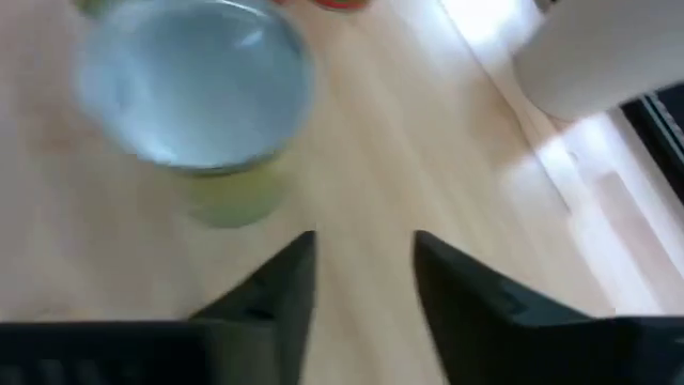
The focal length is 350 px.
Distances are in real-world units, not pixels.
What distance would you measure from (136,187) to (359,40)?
181 mm

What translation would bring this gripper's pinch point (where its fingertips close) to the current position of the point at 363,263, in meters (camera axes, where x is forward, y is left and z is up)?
(0.093, -0.003, -0.024)

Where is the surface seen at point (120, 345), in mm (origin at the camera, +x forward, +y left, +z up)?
(34, 22, -15)

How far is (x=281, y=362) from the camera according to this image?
0.065 metres

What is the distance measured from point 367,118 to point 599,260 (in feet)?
0.785

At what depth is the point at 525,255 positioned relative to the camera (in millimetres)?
228

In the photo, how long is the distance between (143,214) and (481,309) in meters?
0.218

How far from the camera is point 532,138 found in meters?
0.314

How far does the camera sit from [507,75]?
1.077 ft

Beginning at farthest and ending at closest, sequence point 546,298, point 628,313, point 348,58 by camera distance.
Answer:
point 628,313 > point 348,58 > point 546,298

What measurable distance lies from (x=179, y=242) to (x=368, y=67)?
171 millimetres

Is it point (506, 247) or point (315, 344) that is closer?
point (315, 344)

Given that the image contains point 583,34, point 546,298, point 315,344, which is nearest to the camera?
point 546,298

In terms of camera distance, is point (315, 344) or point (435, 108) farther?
point (435, 108)

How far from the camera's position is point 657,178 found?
33.7 cm

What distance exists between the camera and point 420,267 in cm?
9.7

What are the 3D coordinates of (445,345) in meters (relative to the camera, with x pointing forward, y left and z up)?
(0.083, -0.025, -0.037)

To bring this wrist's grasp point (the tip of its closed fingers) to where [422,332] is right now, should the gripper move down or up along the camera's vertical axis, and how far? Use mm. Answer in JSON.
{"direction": "down", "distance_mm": 63}

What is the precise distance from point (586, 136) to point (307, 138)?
28.2cm

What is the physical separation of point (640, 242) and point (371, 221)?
0.897ft

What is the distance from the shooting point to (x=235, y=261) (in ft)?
0.612

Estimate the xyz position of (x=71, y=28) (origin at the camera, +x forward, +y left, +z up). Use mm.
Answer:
(244, 191, 115)

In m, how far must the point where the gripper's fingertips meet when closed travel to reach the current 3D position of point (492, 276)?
0.042

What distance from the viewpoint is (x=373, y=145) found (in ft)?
0.733

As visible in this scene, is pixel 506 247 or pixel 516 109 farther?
pixel 516 109

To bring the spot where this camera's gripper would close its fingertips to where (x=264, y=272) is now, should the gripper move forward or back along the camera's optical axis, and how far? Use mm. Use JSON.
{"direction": "back", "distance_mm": 31}

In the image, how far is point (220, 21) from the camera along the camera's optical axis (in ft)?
0.380
